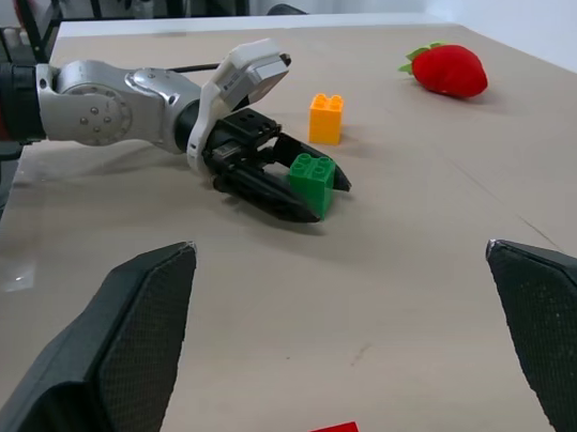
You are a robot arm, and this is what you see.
Which has the larger depth value, the yellow-orange cube at (327, 120) or point (394, 319)?
Answer: The yellow-orange cube at (327, 120), it's more distant.
the depth at point (182, 305) in cm?
Answer: About 8.9 centimetres.
Based on this photo, what's the distance between the yellow-orange cube at (327, 120) and point (171, 236) in cm?
Answer: 18.8 centimetres or so.
How much distance separates the camera from point (19, 243) in cm?
Answer: I'd estimate 29.4 centimetres.
